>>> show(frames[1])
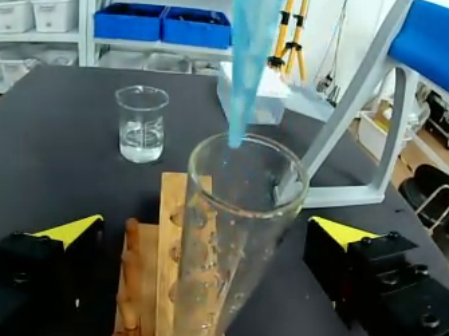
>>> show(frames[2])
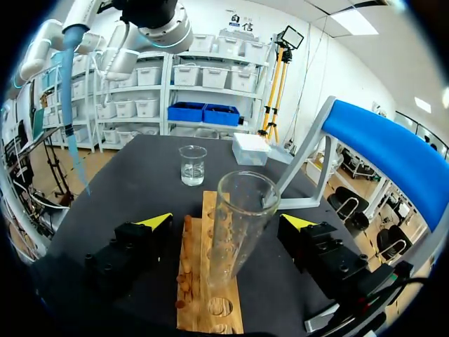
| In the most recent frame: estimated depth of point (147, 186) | 0.33 metres |
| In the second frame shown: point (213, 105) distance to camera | 2.04 metres |
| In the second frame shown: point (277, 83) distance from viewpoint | 1.90 metres |
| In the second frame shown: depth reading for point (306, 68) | 1.85 metres |
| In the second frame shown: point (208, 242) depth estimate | 0.15 metres |
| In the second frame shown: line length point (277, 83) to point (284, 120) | 0.65 metres |
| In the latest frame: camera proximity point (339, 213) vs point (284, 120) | point (339, 213) |
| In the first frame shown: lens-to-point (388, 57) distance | 0.22 metres |
